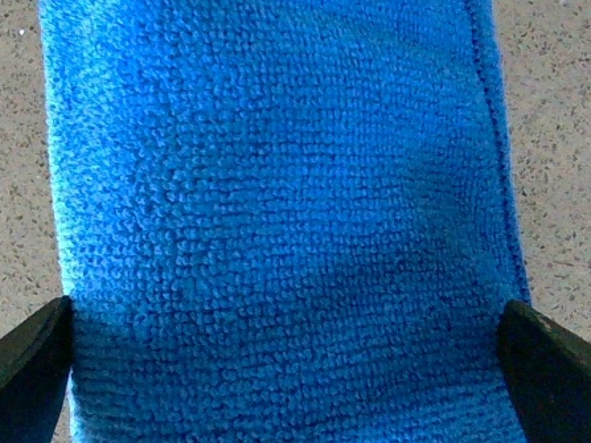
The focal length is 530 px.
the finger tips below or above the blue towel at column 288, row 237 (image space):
below
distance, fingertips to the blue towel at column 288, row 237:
0.7 in
